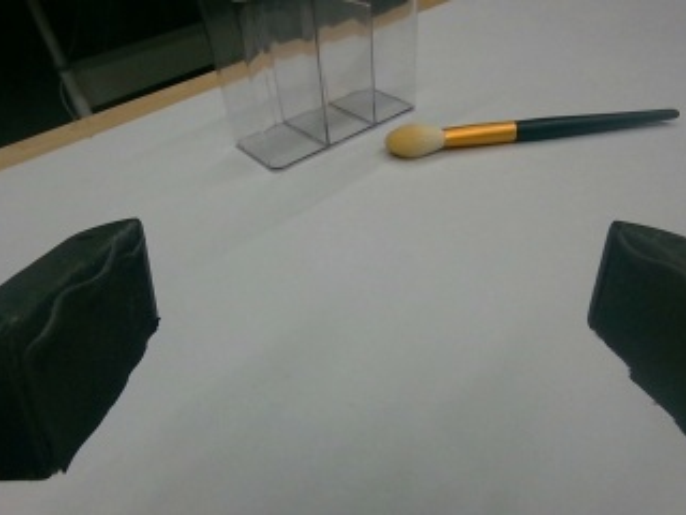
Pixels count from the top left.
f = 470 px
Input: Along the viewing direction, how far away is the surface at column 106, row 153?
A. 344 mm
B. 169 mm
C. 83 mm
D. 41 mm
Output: A.
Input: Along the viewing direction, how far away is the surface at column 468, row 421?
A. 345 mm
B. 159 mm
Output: B.
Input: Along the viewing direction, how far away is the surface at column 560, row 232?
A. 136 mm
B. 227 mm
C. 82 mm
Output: B.
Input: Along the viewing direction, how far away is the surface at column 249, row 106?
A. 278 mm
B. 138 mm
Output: A.
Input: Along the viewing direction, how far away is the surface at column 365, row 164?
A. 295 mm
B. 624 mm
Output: A.
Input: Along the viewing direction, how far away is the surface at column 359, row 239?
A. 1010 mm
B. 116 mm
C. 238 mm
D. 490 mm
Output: C.
